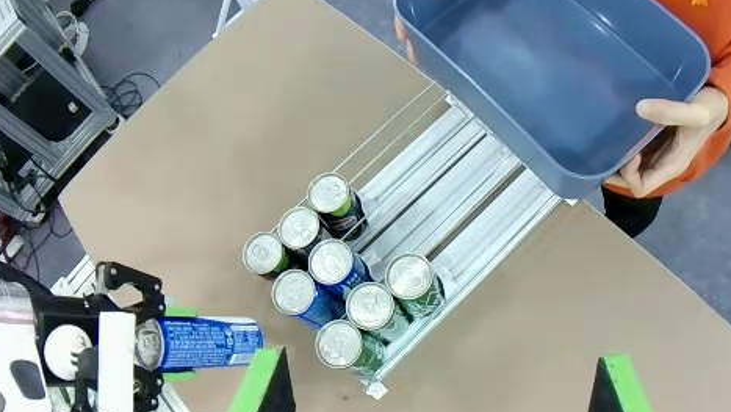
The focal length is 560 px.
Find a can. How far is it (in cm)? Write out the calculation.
Location: (376, 312)
Edges: (360, 328), (392, 296)
Size in pixels = √((392 − 360)² + (328 − 296)²) = 45 px
Real size ≈ 4.9 cm
Depth = focal length × real size ÷ size in pixels = 560 × 4.9 ÷ 45 = 61.0 cm
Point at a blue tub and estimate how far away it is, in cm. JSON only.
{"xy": [539, 36], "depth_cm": 60.8}
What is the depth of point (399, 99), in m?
0.841
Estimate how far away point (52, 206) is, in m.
1.876
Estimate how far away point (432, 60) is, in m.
0.562
